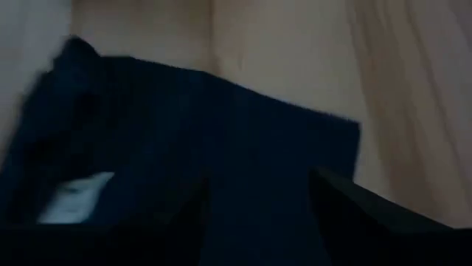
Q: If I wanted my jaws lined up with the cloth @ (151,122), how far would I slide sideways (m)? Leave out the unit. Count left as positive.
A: 0.080
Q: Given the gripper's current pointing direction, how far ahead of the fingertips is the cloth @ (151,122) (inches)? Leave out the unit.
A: 3.4
